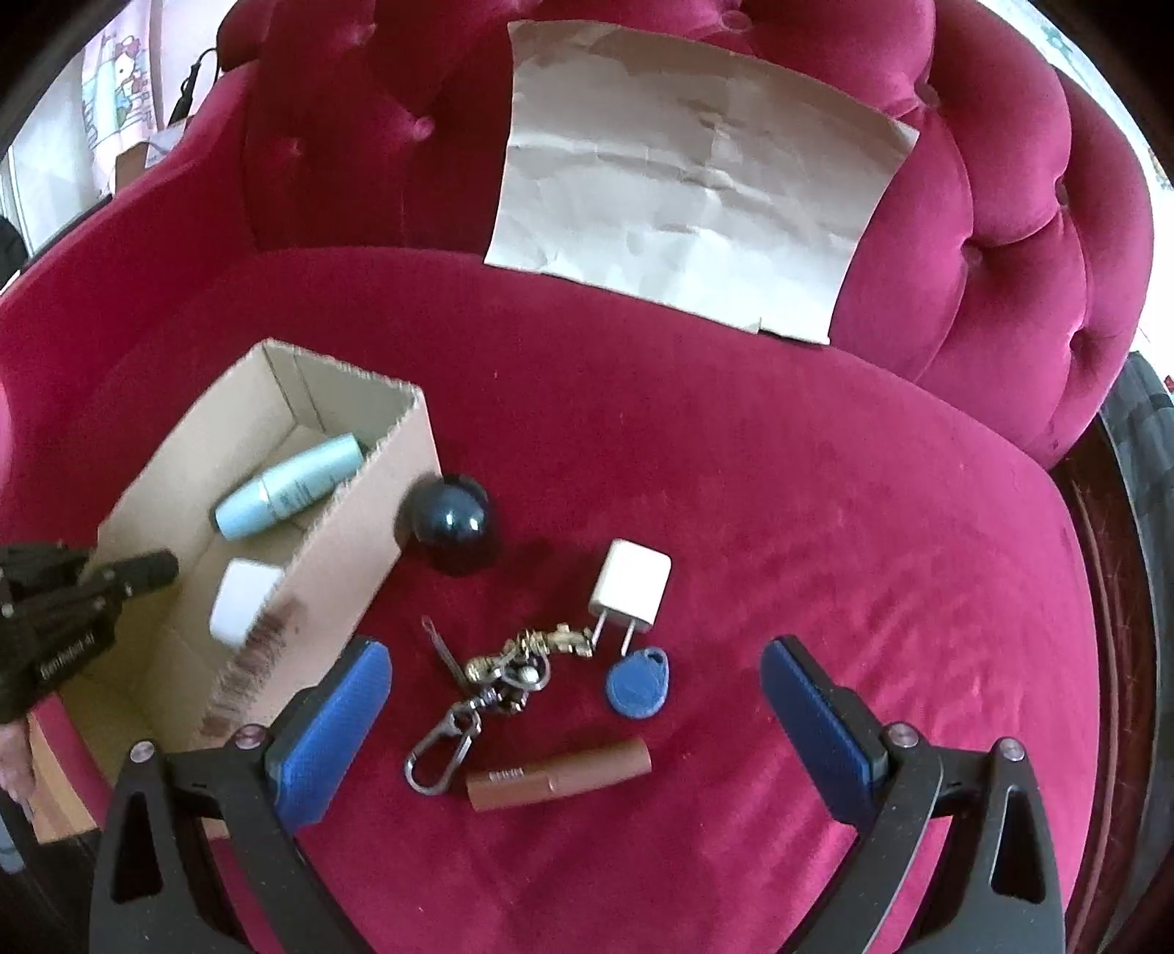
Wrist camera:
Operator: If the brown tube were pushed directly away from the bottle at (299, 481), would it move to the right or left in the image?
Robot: Right
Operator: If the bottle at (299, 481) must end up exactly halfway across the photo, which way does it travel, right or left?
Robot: Right
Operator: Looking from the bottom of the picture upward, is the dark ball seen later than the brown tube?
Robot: Yes
